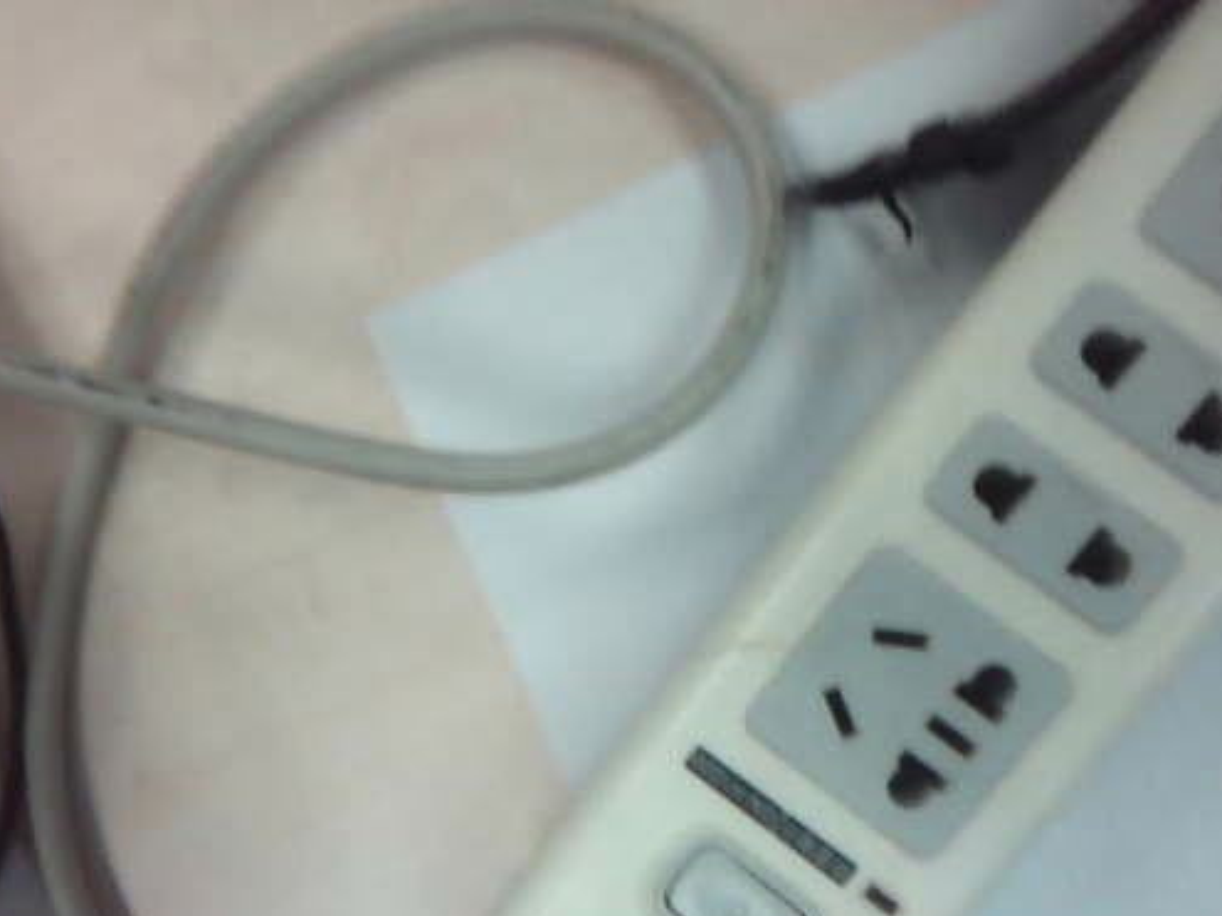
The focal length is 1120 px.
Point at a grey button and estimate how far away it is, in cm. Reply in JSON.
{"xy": [719, 899], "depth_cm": 16.6}
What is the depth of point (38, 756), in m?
0.213
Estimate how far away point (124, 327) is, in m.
0.208
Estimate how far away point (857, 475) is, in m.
0.162
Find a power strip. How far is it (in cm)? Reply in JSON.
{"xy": [1168, 369], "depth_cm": 15.5}
